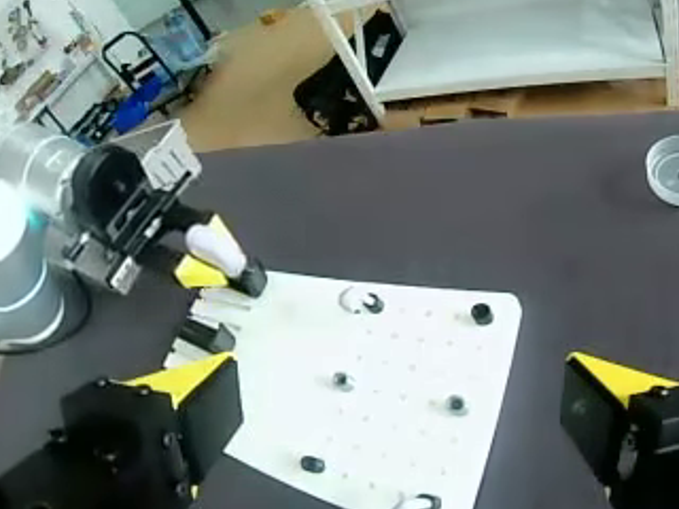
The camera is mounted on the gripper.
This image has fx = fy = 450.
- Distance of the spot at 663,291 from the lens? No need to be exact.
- About 22 cm
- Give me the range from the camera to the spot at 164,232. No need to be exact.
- About 40 cm
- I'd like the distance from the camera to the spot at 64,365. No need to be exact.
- About 50 cm
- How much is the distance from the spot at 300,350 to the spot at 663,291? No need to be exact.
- About 25 cm
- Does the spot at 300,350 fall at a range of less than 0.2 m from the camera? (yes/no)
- No
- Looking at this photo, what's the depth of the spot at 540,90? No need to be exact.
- About 145 cm
